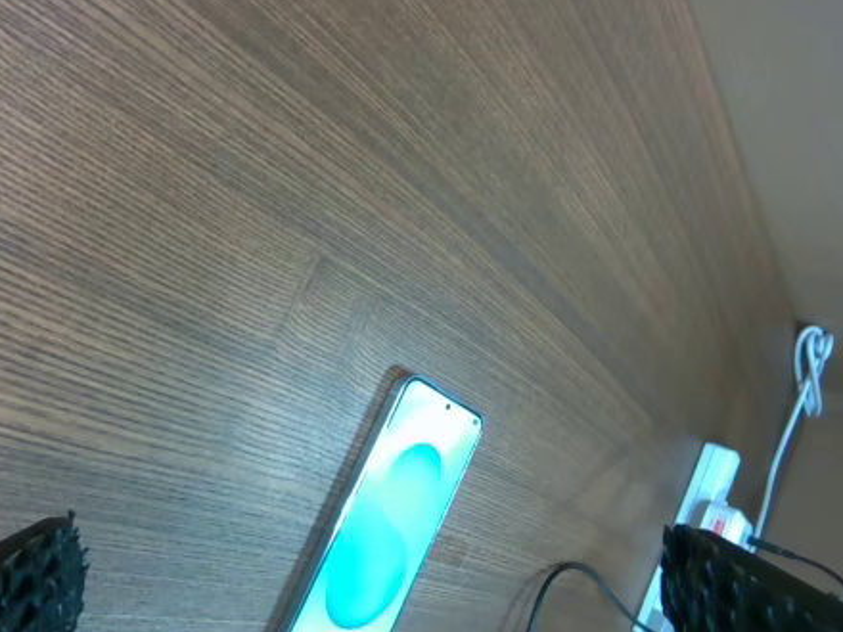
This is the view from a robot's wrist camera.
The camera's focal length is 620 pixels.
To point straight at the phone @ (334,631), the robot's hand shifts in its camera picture down.
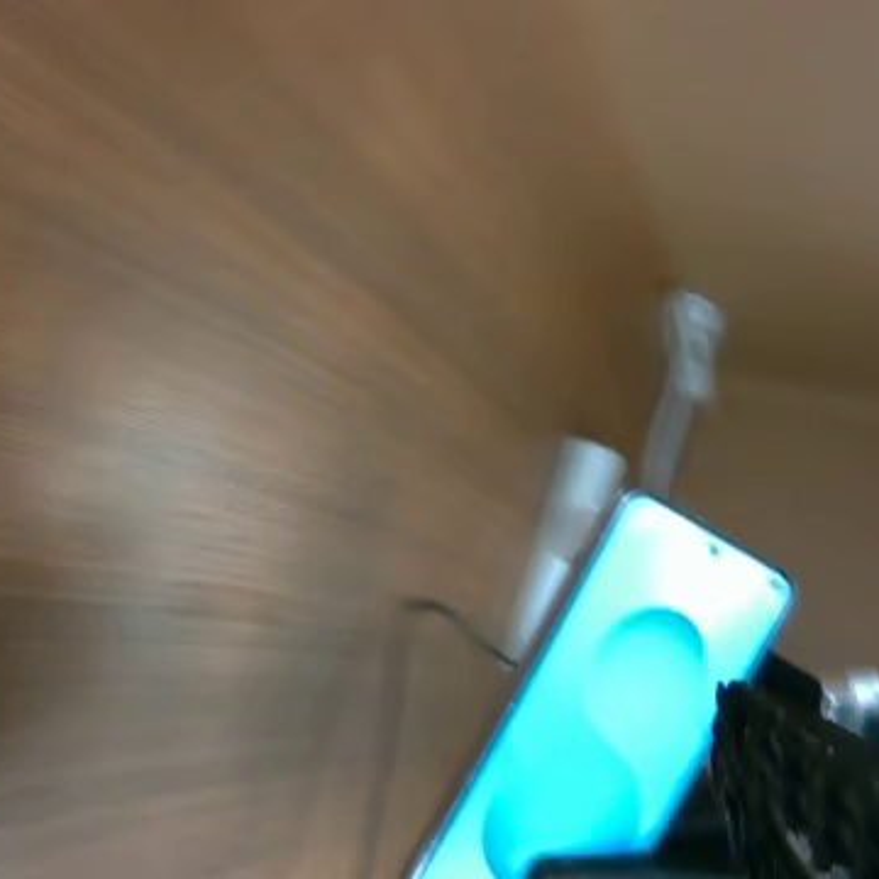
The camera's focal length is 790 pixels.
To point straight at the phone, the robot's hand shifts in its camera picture down.
